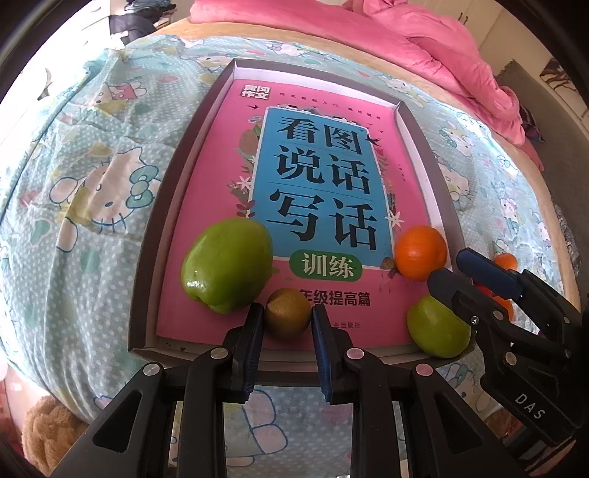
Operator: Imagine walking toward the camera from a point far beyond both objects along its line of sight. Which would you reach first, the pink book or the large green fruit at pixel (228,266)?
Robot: The pink book
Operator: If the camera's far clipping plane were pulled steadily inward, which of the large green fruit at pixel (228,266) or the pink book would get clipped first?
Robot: The pink book
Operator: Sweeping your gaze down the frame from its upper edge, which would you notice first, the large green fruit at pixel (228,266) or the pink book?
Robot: The pink book
